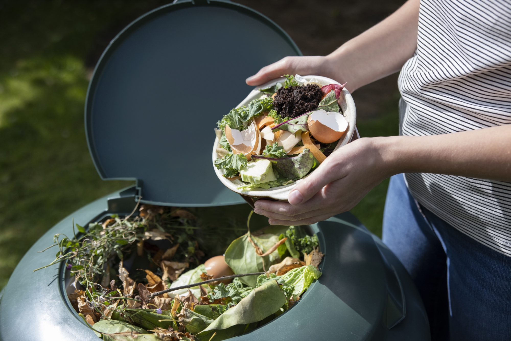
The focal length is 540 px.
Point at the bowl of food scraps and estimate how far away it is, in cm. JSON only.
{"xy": [282, 135], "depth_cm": 68.2}
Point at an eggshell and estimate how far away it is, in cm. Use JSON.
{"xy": [327, 125], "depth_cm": 65.1}
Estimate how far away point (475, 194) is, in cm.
67.5
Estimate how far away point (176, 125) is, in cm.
89.4
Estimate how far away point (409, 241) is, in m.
0.877
